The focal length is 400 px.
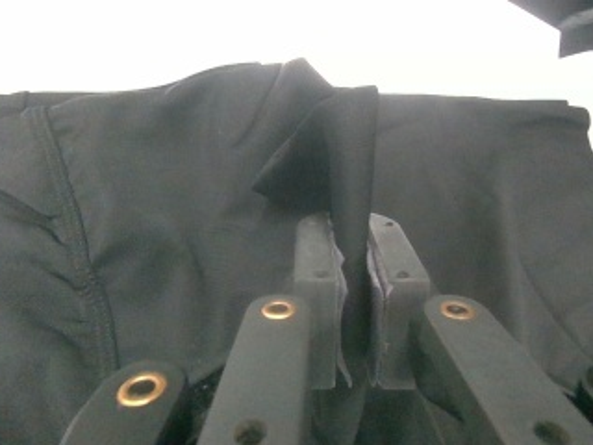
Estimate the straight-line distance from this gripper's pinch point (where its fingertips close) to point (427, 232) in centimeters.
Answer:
10.8

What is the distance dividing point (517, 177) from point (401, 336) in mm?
206

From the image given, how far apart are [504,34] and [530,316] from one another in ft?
0.84

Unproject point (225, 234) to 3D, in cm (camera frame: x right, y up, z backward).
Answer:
(-3.0, -0.5, -17.1)

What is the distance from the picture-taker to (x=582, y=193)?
0.24m

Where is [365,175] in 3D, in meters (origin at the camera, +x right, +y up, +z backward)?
(0.016, 0.011, -0.094)

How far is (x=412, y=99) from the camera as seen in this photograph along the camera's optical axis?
0.26 meters

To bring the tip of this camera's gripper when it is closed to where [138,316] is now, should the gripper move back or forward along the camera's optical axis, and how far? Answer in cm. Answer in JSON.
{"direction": "forward", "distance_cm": 2.8}

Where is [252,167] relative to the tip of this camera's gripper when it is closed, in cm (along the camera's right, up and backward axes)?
(-3.3, 3.3, -7.8)

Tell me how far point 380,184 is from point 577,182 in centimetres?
13.7

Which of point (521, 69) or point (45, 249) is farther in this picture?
point (521, 69)

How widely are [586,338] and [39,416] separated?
0.738ft

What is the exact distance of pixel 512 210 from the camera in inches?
8.79

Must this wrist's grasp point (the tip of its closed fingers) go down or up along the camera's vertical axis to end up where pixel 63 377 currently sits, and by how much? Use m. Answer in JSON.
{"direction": "down", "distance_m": 0.038}

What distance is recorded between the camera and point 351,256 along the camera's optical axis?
0.296ft

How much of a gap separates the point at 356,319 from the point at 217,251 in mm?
92

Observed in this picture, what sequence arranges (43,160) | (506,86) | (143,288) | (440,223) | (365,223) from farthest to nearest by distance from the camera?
1. (506,86)
2. (440,223)
3. (43,160)
4. (143,288)
5. (365,223)

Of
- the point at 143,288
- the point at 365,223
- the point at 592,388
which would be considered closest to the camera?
the point at 592,388

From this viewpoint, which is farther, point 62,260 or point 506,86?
point 506,86

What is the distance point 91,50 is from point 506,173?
0.25 meters

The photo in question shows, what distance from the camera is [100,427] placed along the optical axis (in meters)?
0.05

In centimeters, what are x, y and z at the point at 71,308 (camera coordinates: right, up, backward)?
(-7.6, -2.9, -13.8)

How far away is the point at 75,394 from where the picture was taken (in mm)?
115

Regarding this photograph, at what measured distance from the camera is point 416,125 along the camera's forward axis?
0.24m

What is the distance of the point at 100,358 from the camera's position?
126mm

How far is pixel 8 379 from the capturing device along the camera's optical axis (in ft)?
0.37
